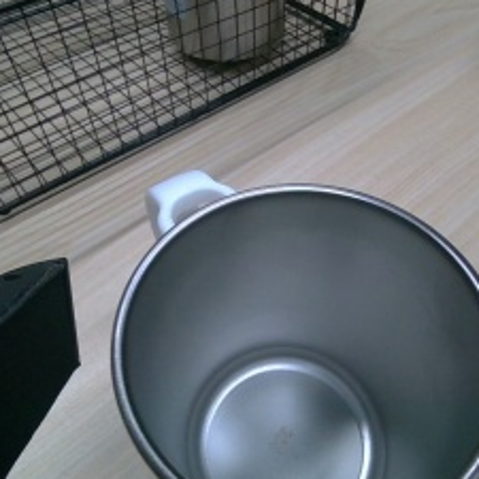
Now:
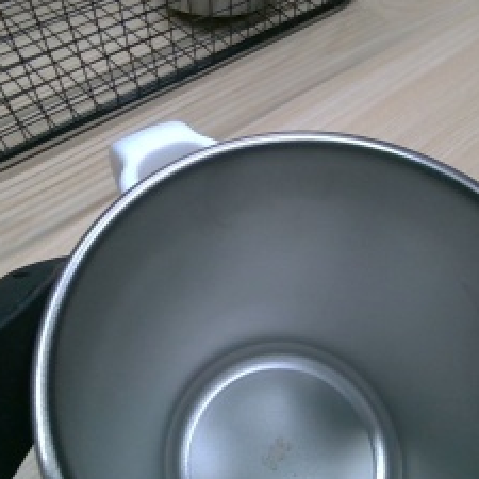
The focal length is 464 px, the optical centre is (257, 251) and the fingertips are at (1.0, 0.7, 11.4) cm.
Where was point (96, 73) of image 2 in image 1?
[122, 115]
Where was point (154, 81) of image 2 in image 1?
[172, 121]
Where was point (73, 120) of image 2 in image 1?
[102, 156]
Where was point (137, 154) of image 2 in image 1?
[169, 198]
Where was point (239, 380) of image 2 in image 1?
[250, 378]
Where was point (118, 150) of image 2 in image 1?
[153, 194]
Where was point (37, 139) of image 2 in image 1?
[72, 174]
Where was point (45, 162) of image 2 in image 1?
[79, 194]
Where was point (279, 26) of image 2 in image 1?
[281, 68]
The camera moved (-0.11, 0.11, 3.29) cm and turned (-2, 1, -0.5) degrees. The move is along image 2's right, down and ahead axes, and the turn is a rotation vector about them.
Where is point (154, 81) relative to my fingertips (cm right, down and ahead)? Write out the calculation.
Match in image 1: (172, 121)
Lens distortion: small
With the camera's turn undone = (172, 121) rotated by (2, -1, 0.5) degrees = (164, 102)
Disparity in y = 102 - 81 = 21 px
Pixels from centre = 102 - 251 = -149 px
Depth = (focal length × move down - pixels from centre × move ahead) / disparity = (464 × 0.11 - (-149) × 3.29) / 21 = (51.04 - (-490.21)) / 21 = 541.25 / 21 = 25.8 cm
Right of the camera = (x - centre x) × depth / focal length = (154 - 257) × 25.8 / 464 = -5.7 cm
Down from the camera = (y - centre y) × depth / focal length = (81 - 251) × 25.8 / 464 = -9.5 cm
From the fingertips = (right, down, depth) - fingertips = (-5.7, -9.5, 25.8) - (1.0, 0.7, 11.4) = (-6.7, -10.2, 14.4) cm
Between the fingers? no
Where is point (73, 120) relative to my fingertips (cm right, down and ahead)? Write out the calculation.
Match in image 1: (102, 156)
Lens distortion: small
With the camera's turn undone = (102, 156) rotated by (2, -1, 0.5) degrees = (93, 137)
Disparity in x = 93 - 73 = 20 px
Pixels from centre = 93 - 257 = -164 px
Depth = (focal length × move right - pixels from centre × move ahead) / disparity = (464 × (-0.11) - (-164) × 3.29) / 20 = (-51.04 - (-539.56)) / 20 = 488.52 / 20 = 24.4 cm
Right of the camera ≈ -9.8 cm
Down from the camera ≈ -7.0 cm
From the fingertips = (right, down, depth) - fingertips = (-9.8, -7.0, 24.4) - (1.0, 0.7, 11.4) = (-10.8, -7.7, 13.0) cm
Between the fingers? no
